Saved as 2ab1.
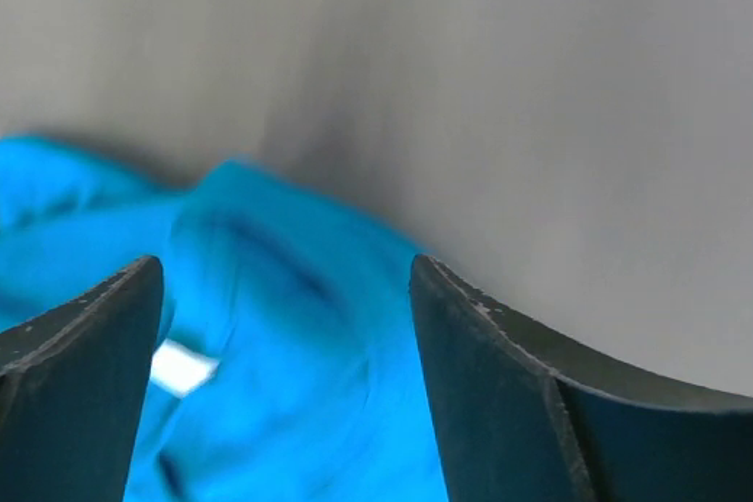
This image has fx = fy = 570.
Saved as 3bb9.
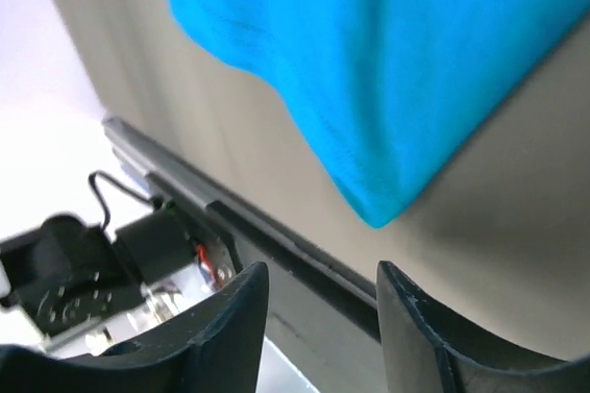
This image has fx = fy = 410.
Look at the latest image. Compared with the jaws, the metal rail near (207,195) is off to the left.
